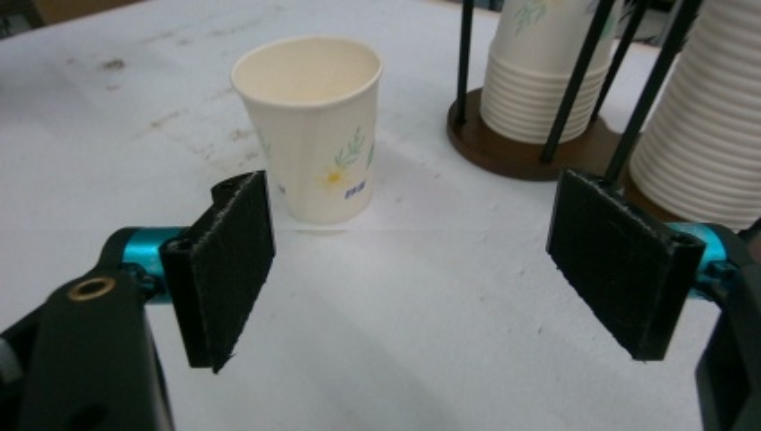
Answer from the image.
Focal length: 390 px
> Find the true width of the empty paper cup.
The width across the empty paper cup works out to 0.055 metres.
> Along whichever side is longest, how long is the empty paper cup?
The longest measurement of the empty paper cup is around 0.098 metres.
